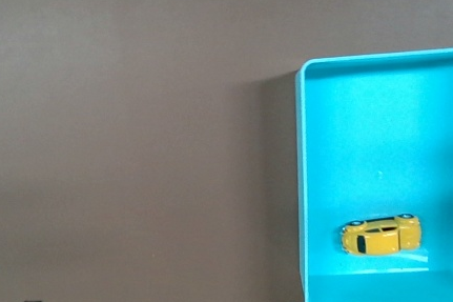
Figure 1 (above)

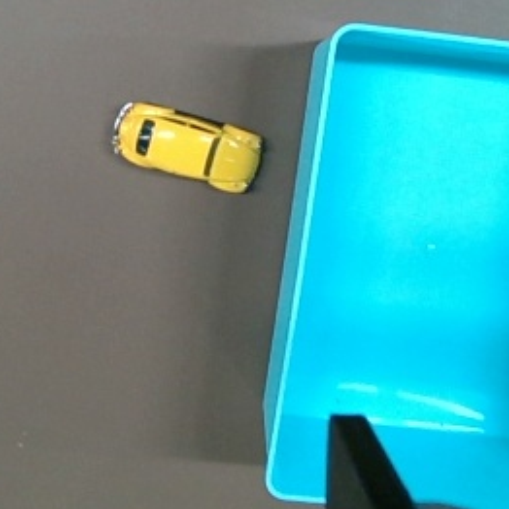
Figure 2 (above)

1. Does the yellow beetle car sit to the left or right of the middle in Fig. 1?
Right
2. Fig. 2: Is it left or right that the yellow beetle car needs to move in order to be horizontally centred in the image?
Right
